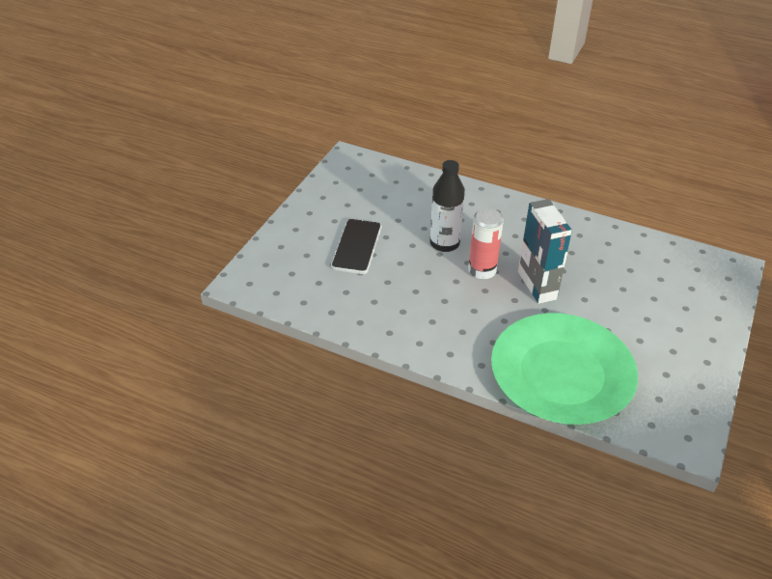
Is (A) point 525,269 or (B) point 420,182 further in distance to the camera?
(B) point 420,182

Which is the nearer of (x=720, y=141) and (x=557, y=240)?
(x=557, y=240)

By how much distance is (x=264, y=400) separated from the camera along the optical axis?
2110 millimetres

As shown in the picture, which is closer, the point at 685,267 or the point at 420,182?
the point at 685,267

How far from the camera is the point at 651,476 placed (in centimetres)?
195.9

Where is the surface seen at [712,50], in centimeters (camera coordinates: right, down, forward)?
(136.3, -99.7, 343.9)

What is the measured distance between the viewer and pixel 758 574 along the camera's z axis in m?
1.784

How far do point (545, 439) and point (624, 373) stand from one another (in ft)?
2.312

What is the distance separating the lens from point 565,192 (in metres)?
2.742

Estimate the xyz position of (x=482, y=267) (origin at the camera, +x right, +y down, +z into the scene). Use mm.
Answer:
(179, -40, 1520)

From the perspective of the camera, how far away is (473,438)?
6.668ft

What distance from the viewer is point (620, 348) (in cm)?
140.1

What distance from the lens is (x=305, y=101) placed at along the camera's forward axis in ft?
10.270

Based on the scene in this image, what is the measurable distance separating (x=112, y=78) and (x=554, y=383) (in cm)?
251.5

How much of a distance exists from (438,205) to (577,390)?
0.426m

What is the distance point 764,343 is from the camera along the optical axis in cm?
226.7

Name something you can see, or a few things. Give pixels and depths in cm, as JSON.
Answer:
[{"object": "bottle", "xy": [447, 208], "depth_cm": 152.6}, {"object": "box", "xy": [544, 250], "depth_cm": 142.4}]

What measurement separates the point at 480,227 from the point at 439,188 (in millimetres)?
115
